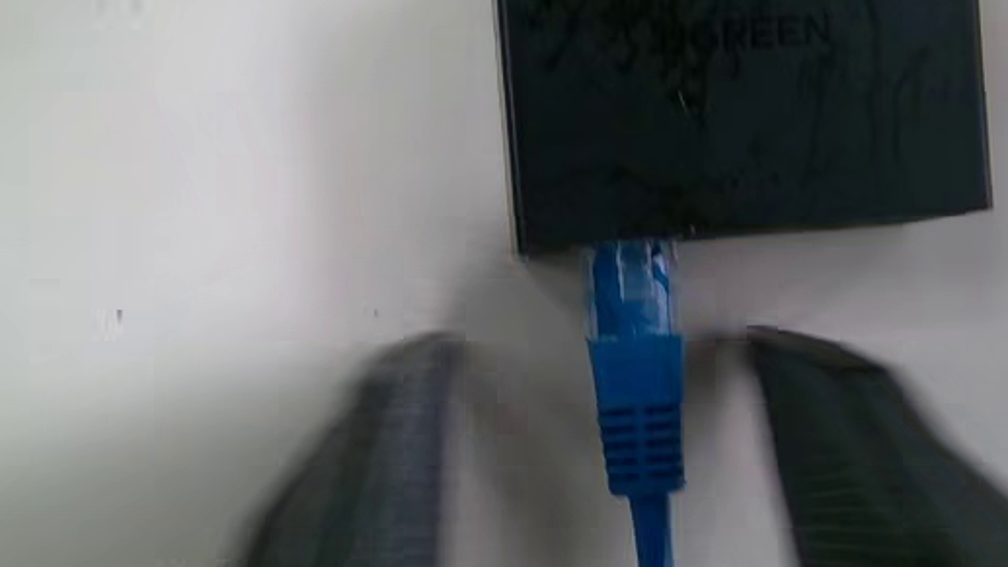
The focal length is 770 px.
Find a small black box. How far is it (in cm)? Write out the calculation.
Location: (737, 26)
Endpoints: (502, 57), (977, 24)
Apparent size = sqrt((977 - 502)^2 + (57 - 24)^2) = 476 px
Actual size: about 5.1 cm
Depth = focal length * actual size / apparent size = 770 * 5.1 / 476 = 8.2 cm
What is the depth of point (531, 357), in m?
0.10
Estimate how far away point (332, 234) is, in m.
0.10
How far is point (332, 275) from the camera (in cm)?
10.3
